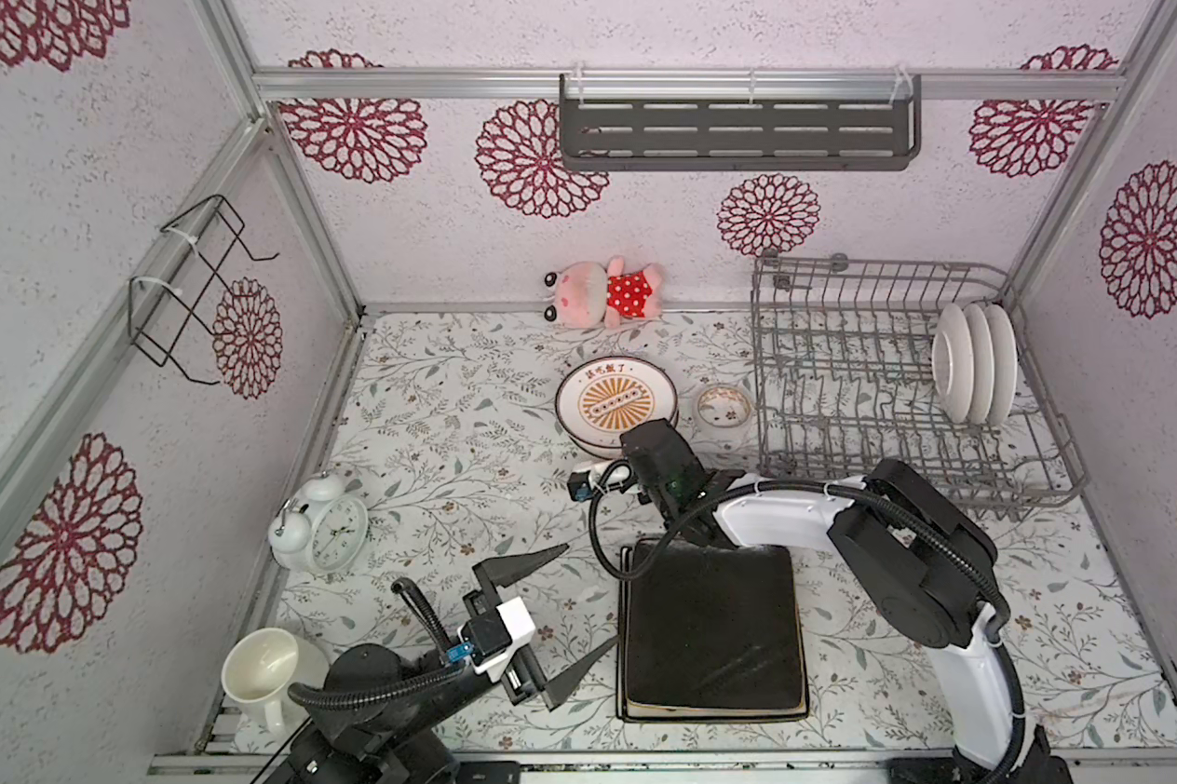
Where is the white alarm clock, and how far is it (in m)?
(325, 529), 0.872 m
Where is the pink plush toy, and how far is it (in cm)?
(581, 295), 116.2 cm
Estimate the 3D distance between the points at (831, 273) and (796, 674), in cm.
67.4
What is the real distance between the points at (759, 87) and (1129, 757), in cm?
93.0
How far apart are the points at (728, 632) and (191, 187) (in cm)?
84.6
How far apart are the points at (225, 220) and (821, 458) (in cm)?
86.1
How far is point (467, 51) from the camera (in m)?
0.928
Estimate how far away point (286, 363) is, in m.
1.070
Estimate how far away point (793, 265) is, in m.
1.190
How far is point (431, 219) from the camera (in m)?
1.139
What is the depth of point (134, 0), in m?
0.752
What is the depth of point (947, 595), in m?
0.534
